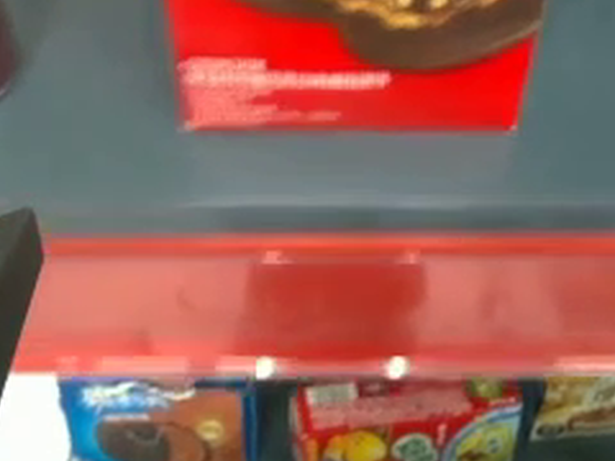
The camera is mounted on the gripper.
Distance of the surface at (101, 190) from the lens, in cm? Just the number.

22.9

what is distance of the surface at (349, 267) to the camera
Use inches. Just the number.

8.7

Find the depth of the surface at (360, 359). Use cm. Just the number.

23.3

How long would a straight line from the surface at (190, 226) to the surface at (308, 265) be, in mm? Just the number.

34

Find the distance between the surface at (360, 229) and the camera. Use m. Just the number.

0.227

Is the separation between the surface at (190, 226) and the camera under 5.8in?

Nope.

